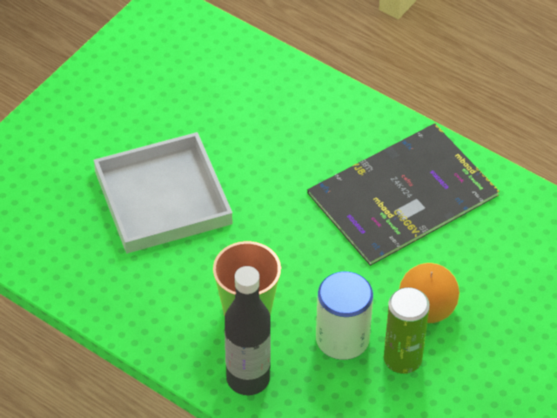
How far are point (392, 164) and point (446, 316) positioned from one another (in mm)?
294

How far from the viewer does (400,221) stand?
2.535 meters

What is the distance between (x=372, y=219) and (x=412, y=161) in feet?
0.409

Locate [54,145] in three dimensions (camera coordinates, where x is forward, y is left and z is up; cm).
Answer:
(263.2, 33.5, 9.4)

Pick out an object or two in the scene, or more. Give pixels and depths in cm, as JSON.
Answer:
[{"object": "book", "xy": [402, 193], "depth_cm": 256.6}]

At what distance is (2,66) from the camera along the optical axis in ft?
13.081

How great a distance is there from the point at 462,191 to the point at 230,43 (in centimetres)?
45.9

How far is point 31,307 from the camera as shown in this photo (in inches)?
96.99

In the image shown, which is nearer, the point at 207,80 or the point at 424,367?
the point at 424,367

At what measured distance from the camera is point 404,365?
2.365 meters

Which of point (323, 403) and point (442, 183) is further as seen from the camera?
point (442, 183)

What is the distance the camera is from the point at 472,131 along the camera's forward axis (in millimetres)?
3877

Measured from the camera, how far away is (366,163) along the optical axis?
2.602 m

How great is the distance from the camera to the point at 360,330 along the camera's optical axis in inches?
92.58

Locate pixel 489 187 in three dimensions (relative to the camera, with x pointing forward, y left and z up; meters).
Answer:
(2.575, -0.308, 0.031)

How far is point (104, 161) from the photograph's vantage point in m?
2.584

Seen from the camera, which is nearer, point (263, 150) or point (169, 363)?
point (169, 363)

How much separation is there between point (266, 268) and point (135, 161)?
32.1 centimetres
